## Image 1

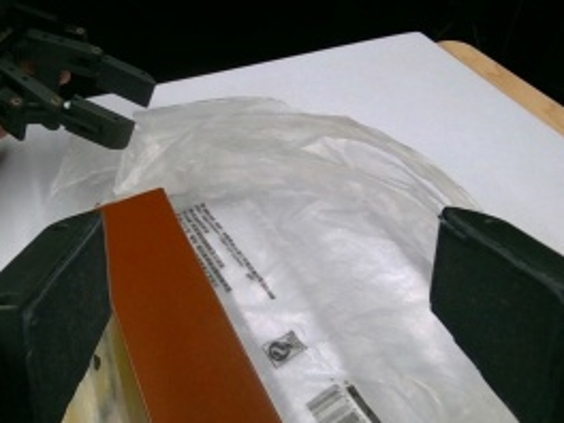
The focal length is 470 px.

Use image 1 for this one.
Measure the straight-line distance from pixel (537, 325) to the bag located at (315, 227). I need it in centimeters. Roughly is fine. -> about 25 centimetres
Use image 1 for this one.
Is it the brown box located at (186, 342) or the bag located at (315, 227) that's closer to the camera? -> the brown box
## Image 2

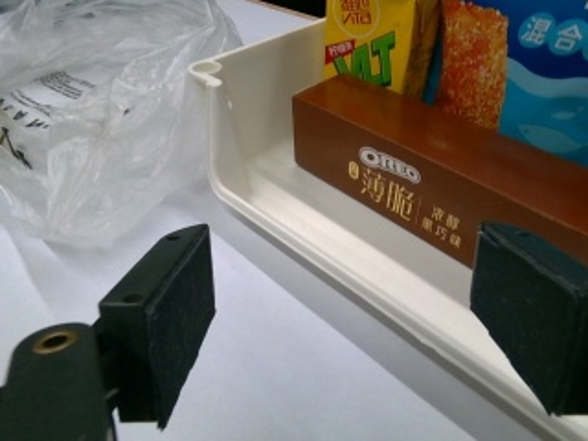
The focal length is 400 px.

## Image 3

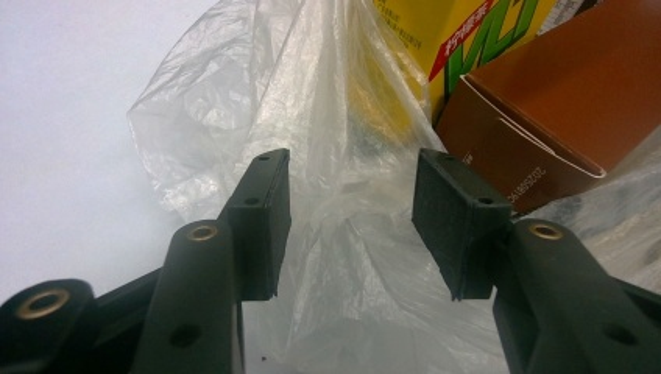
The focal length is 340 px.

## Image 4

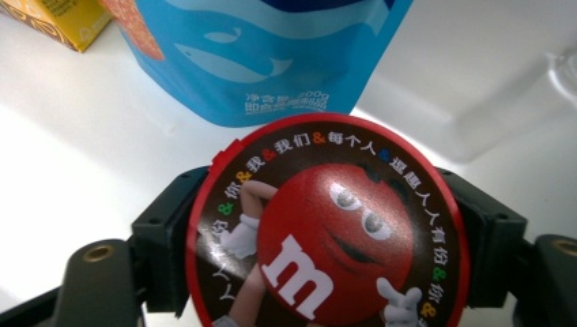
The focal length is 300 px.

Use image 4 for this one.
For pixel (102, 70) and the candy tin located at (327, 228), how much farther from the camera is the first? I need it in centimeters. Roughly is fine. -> about 9 centimetres
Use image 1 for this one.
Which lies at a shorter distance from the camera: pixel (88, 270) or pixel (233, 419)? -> pixel (88, 270)
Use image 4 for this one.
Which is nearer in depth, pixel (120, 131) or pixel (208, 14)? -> pixel (208, 14)
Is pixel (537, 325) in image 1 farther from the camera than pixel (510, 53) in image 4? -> no
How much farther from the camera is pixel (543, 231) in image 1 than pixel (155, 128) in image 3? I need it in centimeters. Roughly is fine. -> 21 centimetres
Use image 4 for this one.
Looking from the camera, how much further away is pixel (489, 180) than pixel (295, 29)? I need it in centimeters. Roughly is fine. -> about 5 centimetres
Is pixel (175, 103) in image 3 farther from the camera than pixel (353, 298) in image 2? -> no
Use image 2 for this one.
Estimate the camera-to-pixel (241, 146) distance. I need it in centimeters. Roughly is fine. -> about 28 centimetres
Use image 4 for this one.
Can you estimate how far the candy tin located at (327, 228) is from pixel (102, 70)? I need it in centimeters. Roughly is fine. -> about 16 centimetres
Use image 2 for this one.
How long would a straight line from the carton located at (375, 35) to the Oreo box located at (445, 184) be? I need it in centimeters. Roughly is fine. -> about 11 centimetres
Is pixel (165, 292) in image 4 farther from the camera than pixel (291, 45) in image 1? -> no
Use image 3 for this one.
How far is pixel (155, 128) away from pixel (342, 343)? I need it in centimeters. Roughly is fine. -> about 10 centimetres
